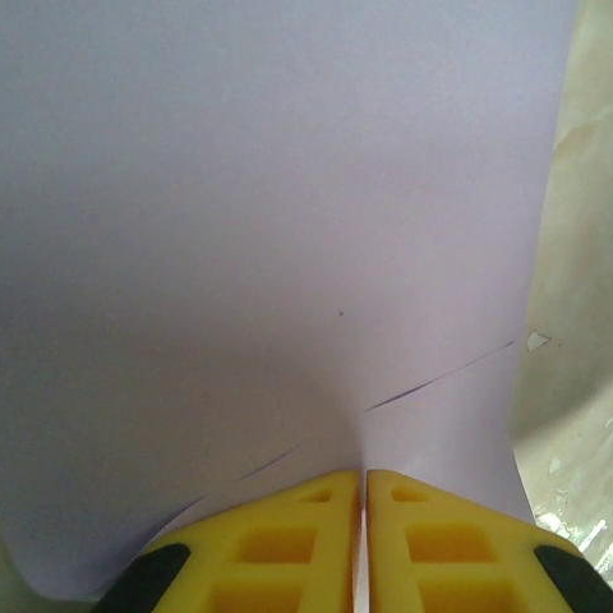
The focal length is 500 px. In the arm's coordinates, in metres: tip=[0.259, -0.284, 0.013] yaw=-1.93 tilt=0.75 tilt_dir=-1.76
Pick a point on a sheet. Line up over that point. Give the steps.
Sheet: at (275, 230)
Spot straight below the gripper: (357, 492)
Error right in the image ≈ -0.016 m
Error up in the image ≈ 0.052 m
Image right, in the arm's axes = (cos(yaw), sin(yaw)) = (cos(-1.93), sin(-1.93)) = (-0.352, -0.936)
Image up, in the arm's axes = (-sin(yaw), cos(yaw)) = (0.936, -0.352)
Move = error right × image right + error up × image up = -0.016 × (-0.352, -0.936) + 0.052 × (0.936, -0.352) = (0.054, -0.003) m
New position = tip + move = (0.259, -0.284) + (0.054, -0.003) = (0.313, -0.287) m
Length of the move = √(0.054² + (-0.003)²) = 0.054 m
Already lined up (within 0.02 m)? 0.054 ≥ 0.02, so no
